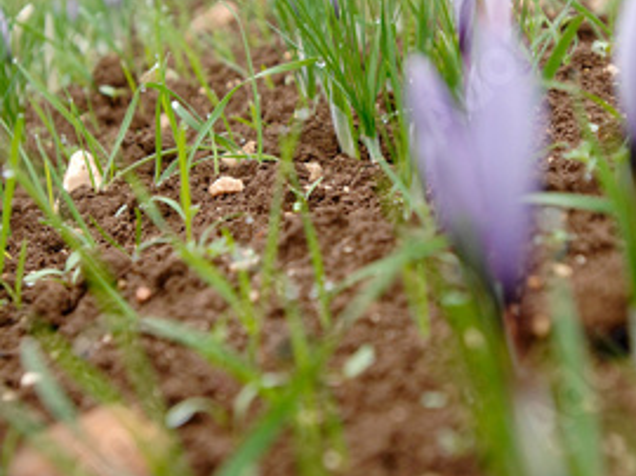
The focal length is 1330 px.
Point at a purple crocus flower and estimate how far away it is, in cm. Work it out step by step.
Position in the image: (481, 154)
Edges: (477, 27), (505, 302)
Size in the image = √((505 − 477)² + (302 − 27)²) = 276 px
True size ≈ 5.1 cm
Depth = focal length × true size ÷ size in the image = 1330 × 5.1 ÷ 276 = 24.6 cm
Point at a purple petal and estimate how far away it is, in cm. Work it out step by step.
Position in the image: (505, 151)
Edges: (498, 31), (509, 300)
Size in the image = √((509 − 498)² + (300 − 31)²) = 269 px
True size ≈ 4.9 cm
Depth = focal length × true size ÷ size in the image = 1330 × 4.9 ÷ 269 = 24.2 cm
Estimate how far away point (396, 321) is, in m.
0.313
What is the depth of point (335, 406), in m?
0.287
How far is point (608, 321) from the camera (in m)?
0.298
